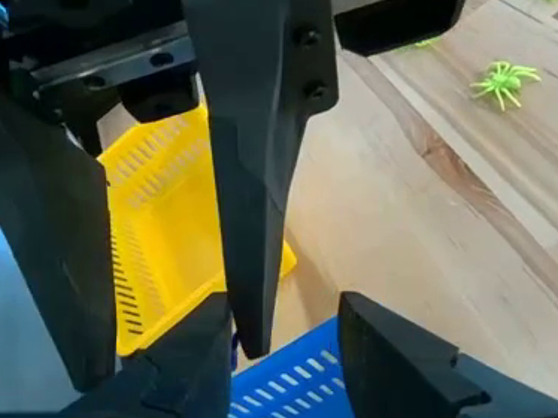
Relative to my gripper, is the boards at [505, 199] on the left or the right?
right

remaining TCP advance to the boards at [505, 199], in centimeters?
13.9

